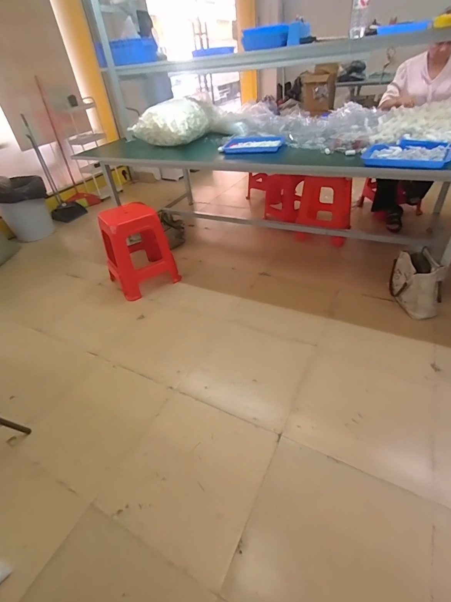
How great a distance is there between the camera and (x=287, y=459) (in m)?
1.09

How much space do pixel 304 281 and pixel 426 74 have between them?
1.52m

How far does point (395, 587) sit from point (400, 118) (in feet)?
6.17

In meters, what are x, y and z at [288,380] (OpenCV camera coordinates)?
(0.277, 0.347, 1.343)

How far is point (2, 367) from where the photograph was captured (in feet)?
5.32

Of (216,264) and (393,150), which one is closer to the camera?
(393,150)

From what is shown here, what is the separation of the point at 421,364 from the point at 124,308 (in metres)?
1.60

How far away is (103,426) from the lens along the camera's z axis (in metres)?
1.28

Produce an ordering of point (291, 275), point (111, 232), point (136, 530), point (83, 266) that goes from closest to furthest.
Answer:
point (136, 530) < point (111, 232) < point (291, 275) < point (83, 266)

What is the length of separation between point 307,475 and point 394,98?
7.463 feet

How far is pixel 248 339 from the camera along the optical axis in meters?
1.51

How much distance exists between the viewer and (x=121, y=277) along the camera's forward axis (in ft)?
6.27

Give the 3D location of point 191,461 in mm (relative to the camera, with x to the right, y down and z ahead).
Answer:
(-125, 581, 1117)

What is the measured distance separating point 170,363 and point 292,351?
0.59 metres

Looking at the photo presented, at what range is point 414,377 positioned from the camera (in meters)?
1.31

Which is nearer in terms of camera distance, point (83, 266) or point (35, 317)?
point (35, 317)

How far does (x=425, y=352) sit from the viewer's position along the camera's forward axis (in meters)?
1.38

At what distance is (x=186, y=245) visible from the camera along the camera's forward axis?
255.5 centimetres

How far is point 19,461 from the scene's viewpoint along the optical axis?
120.5 centimetres

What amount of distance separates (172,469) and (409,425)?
0.89 meters

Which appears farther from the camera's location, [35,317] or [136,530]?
[35,317]

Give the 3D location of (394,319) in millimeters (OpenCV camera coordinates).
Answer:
(929, 103, 1689)

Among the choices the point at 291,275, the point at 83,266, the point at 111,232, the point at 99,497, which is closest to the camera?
the point at 99,497
